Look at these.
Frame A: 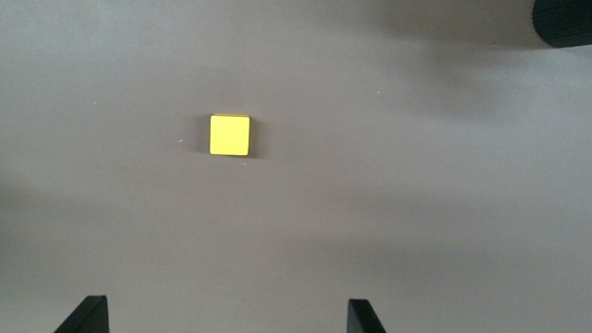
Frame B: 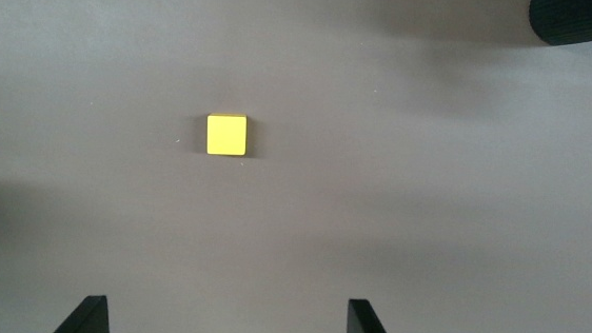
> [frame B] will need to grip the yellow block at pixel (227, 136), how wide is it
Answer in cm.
Best guess: 5.4 cm.
